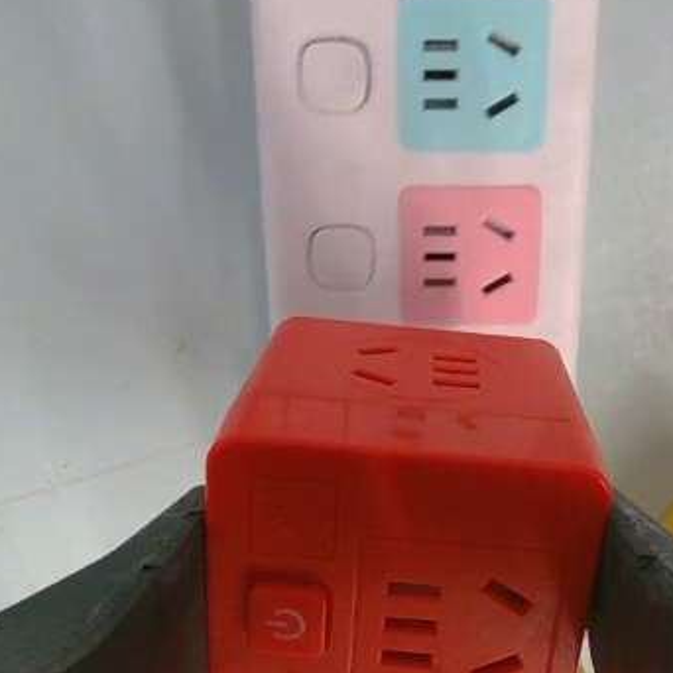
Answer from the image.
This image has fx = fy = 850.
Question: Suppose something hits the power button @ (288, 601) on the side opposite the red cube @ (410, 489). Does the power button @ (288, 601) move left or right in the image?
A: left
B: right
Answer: B

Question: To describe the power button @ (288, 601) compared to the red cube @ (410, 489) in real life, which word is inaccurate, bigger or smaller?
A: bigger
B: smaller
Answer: A

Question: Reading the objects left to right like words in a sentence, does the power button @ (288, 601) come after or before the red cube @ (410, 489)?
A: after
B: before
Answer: B

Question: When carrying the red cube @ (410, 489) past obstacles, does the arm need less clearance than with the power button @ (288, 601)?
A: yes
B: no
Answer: B

